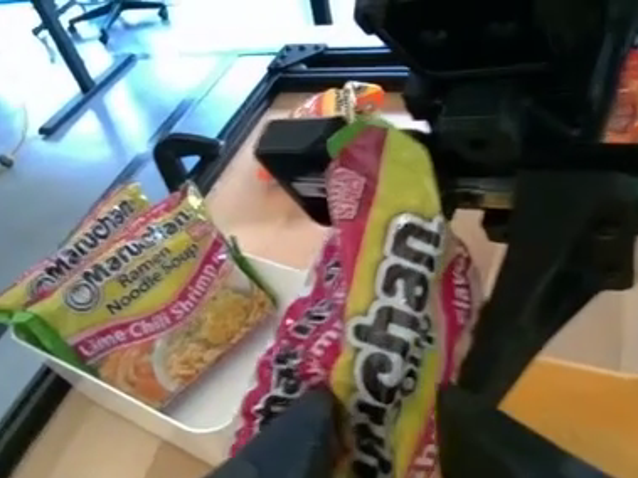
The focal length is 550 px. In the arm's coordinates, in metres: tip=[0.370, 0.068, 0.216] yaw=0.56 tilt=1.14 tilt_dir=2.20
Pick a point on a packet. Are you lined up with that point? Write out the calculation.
Packet: at (381, 320)
Spot straight below the gripper: (381, 403)
Offset right in the picture ≈ 0.002 m
Offset up in the picture ≈ 0.008 m
Picture right, in the arm's axes = (cos(yaw), sin(yaw)) = (cos(0.56), sin(0.56)) = (0.847, 0.531)
Picture up, in the arm's axes = (-sin(yaw), cos(yaw)) = (-0.531, 0.847)
Move = offset right × picture right + offset up × picture up = 0.002 × (0.847, 0.531) + 0.008 × (-0.531, 0.847) = (-0.003, 0.008) m
New position = tip + move = (0.370, 0.068) + (-0.003, 0.008) = (0.367, 0.076) m
Length of the move = √((-0.003)² + 0.008²) = 0.009 m
Lined up (within 0.02 m)? 0.009 < 0.02, so yes
